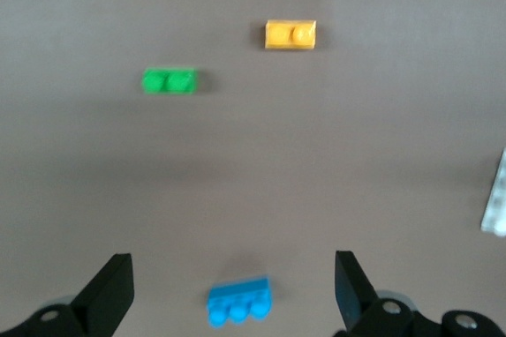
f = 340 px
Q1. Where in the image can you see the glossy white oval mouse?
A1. Not visible.

